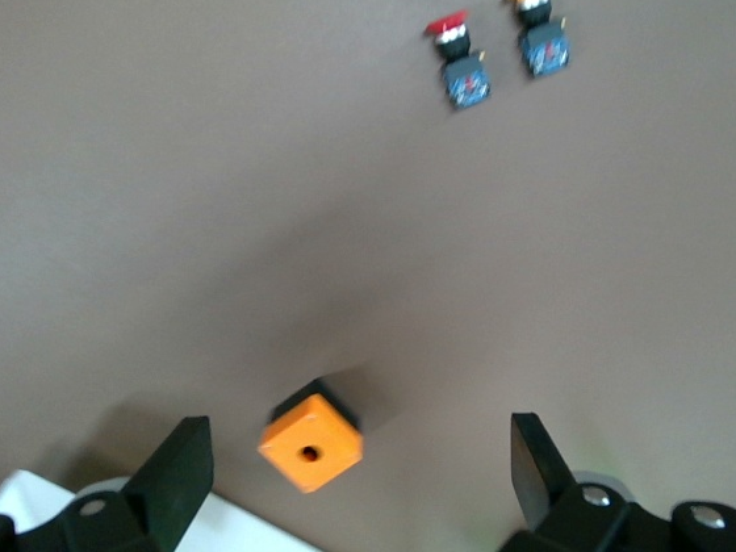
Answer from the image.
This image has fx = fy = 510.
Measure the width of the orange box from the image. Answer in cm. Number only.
8.7

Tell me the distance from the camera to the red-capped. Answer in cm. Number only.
43.0

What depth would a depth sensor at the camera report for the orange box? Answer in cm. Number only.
51.9

